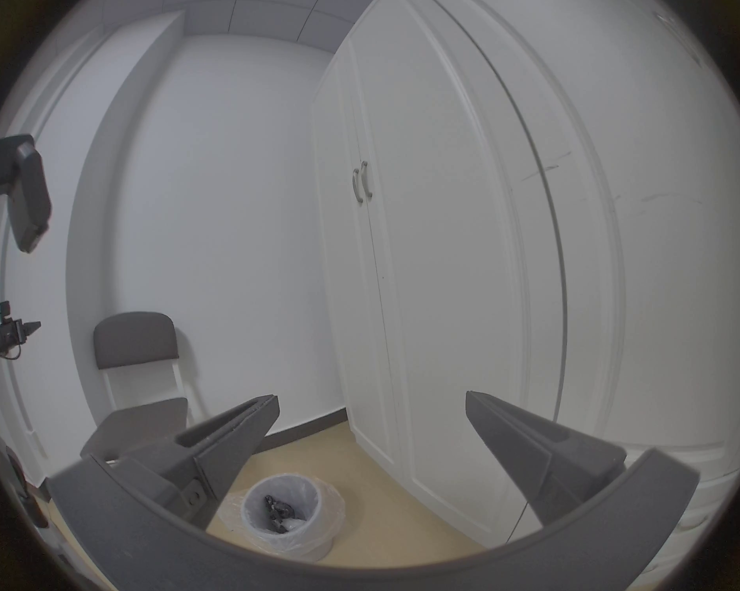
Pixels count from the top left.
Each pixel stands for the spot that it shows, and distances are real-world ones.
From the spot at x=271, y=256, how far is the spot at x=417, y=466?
104.6 cm
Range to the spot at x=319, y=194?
78.7 cm
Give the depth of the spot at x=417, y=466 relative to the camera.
48.4 cm
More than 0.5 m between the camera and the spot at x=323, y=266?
yep
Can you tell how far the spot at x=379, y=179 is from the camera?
45.8 cm
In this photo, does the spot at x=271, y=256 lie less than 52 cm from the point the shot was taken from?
nope
